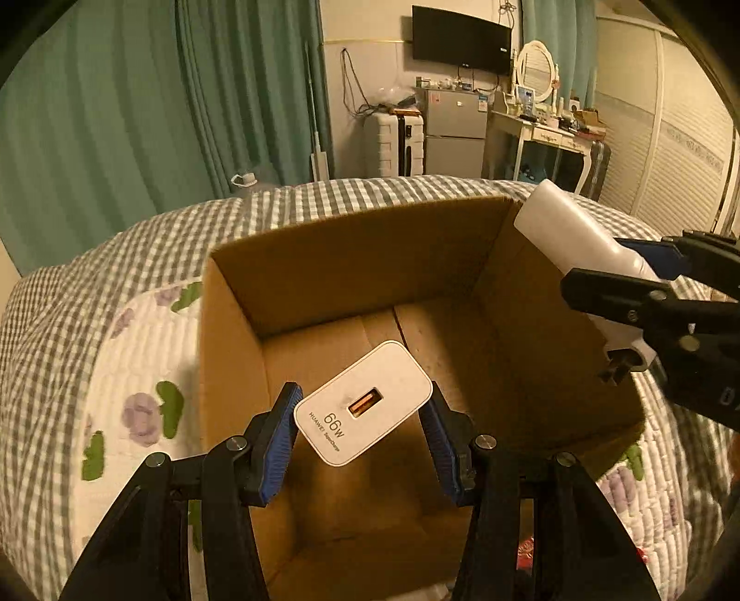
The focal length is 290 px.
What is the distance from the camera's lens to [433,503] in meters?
0.17

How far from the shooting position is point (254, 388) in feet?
0.60

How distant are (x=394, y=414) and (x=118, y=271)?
0.42 meters

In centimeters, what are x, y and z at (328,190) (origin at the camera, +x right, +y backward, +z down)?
(-4.6, -39.0, -18.5)

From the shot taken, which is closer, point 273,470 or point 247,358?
point 273,470

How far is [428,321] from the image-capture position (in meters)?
0.25

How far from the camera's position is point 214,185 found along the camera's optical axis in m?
1.74

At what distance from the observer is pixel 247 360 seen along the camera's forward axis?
0.18 m

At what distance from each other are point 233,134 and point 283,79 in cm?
52.1

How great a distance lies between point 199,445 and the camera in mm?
184

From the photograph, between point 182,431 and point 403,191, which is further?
point 403,191

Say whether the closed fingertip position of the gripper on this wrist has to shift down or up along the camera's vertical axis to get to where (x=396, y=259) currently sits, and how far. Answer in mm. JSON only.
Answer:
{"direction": "up", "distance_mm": 76}

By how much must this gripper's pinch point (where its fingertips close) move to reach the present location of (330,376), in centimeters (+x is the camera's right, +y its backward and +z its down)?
(-2.3, -9.3, 1.3)

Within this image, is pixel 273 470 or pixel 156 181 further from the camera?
pixel 156 181

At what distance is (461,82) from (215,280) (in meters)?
1.89

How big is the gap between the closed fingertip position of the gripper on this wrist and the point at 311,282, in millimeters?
92

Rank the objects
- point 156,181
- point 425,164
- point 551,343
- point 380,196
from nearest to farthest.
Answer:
point 551,343
point 380,196
point 156,181
point 425,164

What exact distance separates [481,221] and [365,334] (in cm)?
13.3

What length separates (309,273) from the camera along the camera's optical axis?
7.39 inches

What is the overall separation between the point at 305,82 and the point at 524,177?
1627 mm

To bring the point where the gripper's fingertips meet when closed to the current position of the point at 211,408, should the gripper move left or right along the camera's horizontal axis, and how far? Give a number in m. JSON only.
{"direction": "left", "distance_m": 0.067}

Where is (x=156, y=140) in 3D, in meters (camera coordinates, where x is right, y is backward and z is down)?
(-1.062, -0.984, -0.918)

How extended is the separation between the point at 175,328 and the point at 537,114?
2.22 meters

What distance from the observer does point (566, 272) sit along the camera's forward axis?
104 millimetres

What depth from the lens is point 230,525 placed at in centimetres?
4.4

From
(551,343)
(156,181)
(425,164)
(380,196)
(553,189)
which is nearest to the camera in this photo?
(553,189)

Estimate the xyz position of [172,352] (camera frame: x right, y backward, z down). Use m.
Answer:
(-0.177, -0.227, 0.035)
